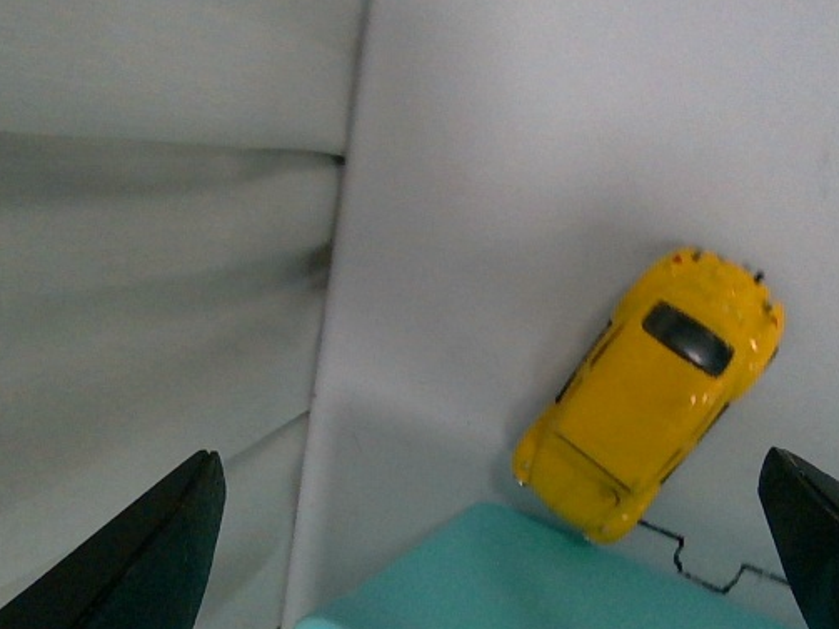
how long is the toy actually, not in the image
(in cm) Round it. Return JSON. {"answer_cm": 10}
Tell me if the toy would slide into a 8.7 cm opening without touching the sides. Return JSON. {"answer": true}
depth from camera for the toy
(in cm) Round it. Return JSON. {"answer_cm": 19}
